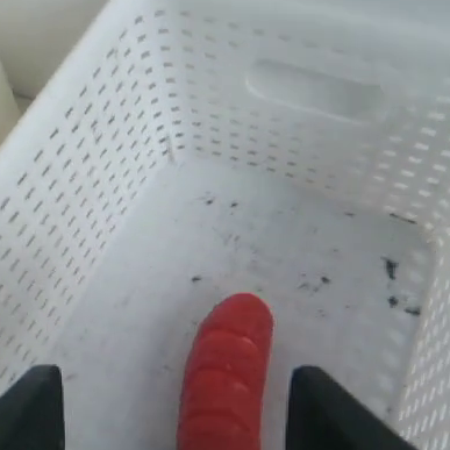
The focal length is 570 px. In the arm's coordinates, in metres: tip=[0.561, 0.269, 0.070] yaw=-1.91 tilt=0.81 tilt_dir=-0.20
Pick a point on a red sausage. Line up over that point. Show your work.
Red sausage: at (225, 399)
Spot straight below the gripper: (201, 446)
Gap right in the image ≈ 0.008 m
Gap up in the image ≈ 0.014 m
Image right, in the arm's axes = (cos(yaw), sin(yaw)) = (cos(-1.91), sin(-1.91)) = (-0.333, -0.943)
Image up, in the arm's axes = (-sin(yaw), cos(yaw)) = (0.943, -0.333)
Move = gap right · image right + gap up · image up = 0.008 · (-0.333, -0.943) + 0.014 · (0.943, -0.333) = (0.011, -0.012) m
Target = tip + move = (0.561, 0.269) + (0.011, -0.012) = (0.572, 0.257) m
Length of the move = √(0.011² + (-0.012)²) = 0.016 m
Lined up to begin with (within 0.02 m)? 0.016 < 0.02, so yes
